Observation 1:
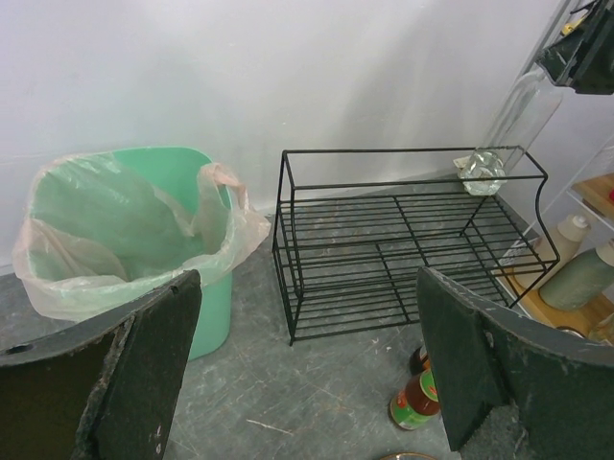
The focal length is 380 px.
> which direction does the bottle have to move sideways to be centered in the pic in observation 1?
left
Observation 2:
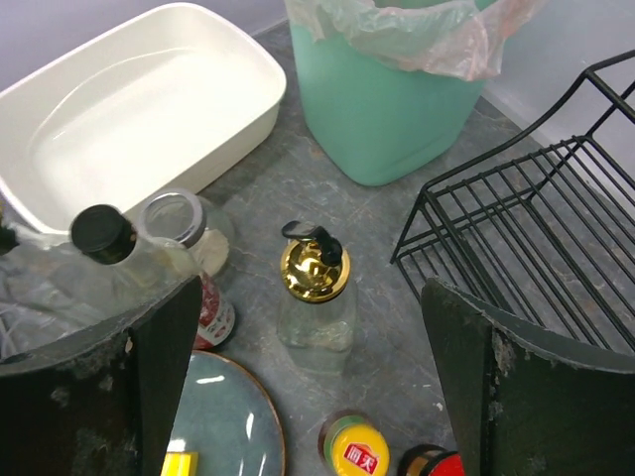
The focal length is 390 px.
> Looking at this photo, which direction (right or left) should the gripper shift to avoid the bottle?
right
